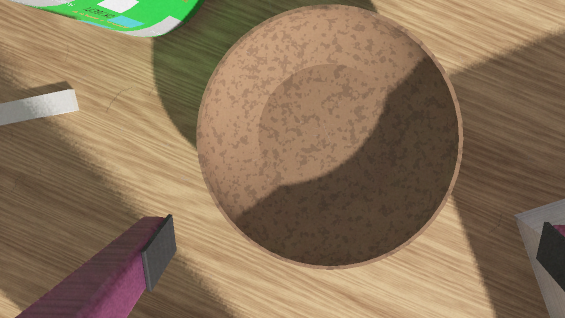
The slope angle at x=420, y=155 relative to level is 35 degrees.
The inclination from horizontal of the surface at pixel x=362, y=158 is 0 degrees.
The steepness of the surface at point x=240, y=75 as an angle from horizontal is 48 degrees.
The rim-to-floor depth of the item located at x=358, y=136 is 2.6cm.
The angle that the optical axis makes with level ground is 77 degrees.
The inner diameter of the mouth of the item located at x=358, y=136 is 11.5cm.
